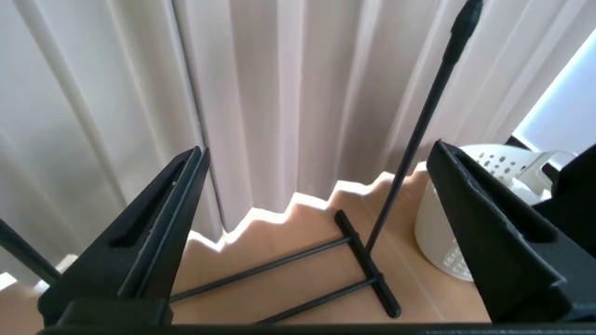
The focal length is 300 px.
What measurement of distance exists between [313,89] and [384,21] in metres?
0.244

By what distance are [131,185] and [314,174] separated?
0.582 m

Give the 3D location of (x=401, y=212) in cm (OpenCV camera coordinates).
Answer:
(42.8, 18.3, 121.6)

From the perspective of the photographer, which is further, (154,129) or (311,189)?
(311,189)

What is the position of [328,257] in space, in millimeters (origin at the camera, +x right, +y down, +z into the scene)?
(117, 317, 1065)

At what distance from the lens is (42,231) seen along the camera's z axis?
2.724 ft

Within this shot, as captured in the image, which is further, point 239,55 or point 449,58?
point 239,55

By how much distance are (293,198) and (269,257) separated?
0.811ft

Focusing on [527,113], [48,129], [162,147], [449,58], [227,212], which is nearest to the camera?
[449,58]

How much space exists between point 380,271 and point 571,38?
1064 mm

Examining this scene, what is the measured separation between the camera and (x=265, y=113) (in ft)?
2.645

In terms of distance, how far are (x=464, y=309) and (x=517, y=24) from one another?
90.1 cm

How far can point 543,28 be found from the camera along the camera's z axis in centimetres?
97.9

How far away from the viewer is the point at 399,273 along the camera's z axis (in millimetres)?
1033

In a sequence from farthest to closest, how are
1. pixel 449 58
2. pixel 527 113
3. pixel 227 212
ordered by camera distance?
pixel 527 113 > pixel 227 212 > pixel 449 58

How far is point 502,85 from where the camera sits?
1.121 meters

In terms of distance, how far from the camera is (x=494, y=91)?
113.0 centimetres

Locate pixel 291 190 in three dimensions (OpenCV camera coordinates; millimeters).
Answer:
(-11, 85, 1118)

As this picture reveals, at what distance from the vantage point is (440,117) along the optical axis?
1120 mm

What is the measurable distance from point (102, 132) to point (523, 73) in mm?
1377

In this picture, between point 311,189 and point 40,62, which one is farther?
point 311,189

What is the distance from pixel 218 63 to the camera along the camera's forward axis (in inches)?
25.97

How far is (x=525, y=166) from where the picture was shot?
39.92 inches
